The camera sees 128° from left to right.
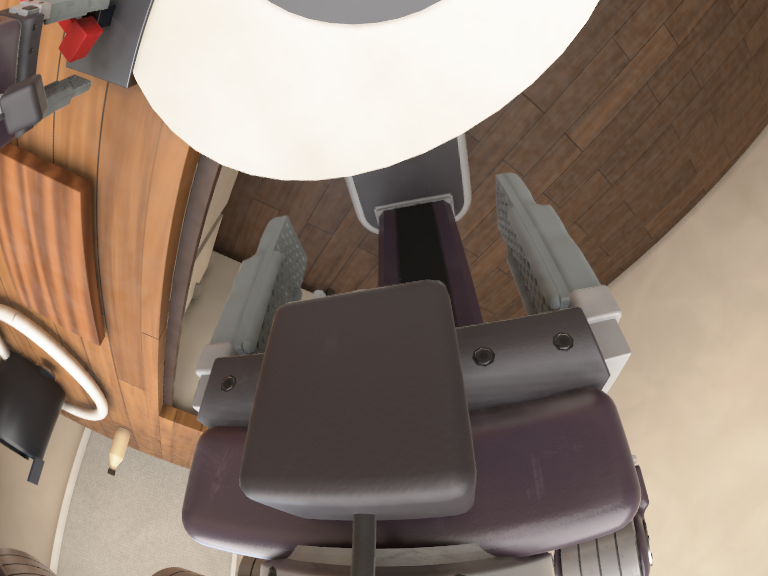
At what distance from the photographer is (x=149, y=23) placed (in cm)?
19.1

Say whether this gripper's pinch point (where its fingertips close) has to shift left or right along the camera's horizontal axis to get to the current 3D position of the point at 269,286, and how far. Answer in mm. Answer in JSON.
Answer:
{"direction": "left", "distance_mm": 46}

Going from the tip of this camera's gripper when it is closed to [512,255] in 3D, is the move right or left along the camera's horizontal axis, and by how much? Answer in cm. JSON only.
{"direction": "right", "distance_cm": 4.8}

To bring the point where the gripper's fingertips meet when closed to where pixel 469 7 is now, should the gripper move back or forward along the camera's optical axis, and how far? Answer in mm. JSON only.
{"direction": "forward", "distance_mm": 50}

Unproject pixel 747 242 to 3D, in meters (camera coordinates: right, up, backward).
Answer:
(1.766, 0.221, -0.976)

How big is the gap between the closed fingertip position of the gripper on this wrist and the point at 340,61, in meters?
0.184

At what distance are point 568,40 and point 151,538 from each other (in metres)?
2.383

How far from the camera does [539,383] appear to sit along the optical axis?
0.060 m

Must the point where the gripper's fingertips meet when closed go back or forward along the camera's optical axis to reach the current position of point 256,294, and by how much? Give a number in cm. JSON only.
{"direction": "back", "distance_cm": 3.9}

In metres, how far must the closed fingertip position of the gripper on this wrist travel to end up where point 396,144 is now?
0.175

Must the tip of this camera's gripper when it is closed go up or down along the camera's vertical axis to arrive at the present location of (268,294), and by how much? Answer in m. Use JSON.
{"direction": "down", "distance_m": 0.035}

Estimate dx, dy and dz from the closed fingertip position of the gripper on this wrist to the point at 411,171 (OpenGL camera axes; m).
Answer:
(0.082, 0.336, -0.883)

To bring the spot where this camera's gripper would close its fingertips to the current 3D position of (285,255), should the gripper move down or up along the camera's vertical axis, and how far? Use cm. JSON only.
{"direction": "down", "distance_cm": 1.8}

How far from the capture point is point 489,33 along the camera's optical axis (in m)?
0.220

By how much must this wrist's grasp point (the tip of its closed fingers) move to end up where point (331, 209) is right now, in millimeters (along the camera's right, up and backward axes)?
(-228, 301, -1264)

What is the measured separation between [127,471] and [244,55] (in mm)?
2178

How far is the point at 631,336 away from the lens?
148.8cm

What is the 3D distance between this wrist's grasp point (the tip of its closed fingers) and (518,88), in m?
0.210

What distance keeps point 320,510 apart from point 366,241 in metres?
1.524

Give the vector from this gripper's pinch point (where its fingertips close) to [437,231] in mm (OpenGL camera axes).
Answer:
(150, 131, -818)
